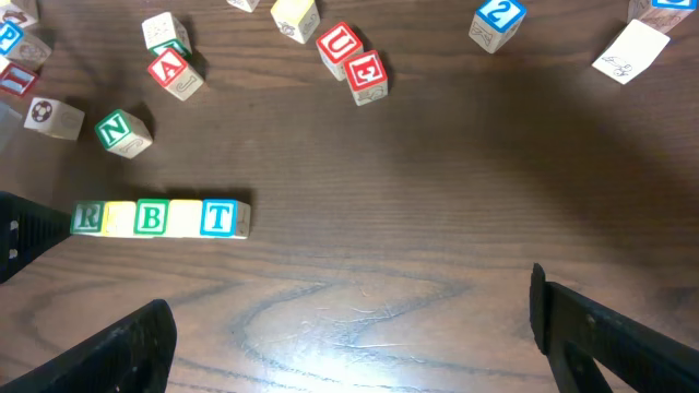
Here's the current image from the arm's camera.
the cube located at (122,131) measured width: 3.9 cm.
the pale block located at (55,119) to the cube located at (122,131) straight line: 7.5 cm.
